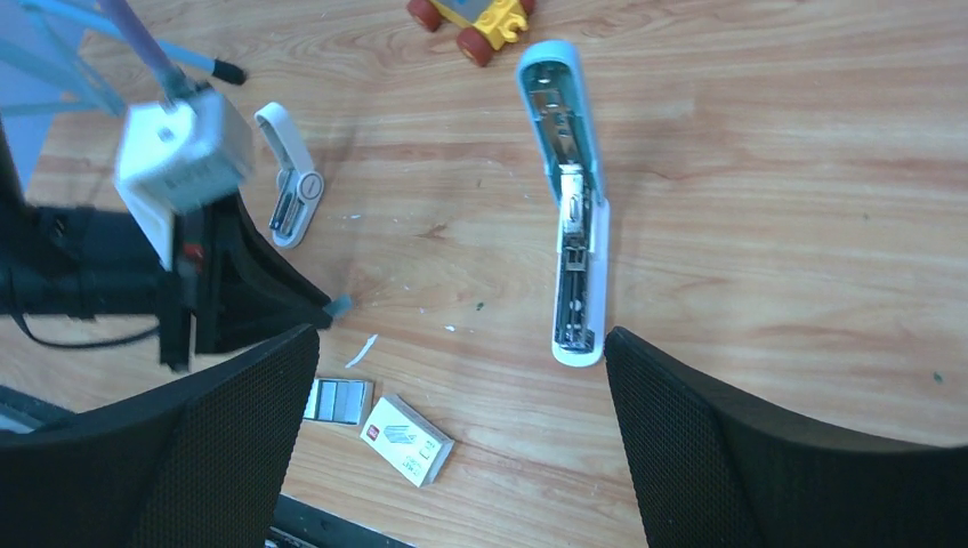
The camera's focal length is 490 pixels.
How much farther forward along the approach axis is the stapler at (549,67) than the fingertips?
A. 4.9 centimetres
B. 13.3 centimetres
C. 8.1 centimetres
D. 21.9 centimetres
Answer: B
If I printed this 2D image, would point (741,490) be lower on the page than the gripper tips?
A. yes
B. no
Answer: A
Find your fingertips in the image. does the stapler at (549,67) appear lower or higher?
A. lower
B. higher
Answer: B
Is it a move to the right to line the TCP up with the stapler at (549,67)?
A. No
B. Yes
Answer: B
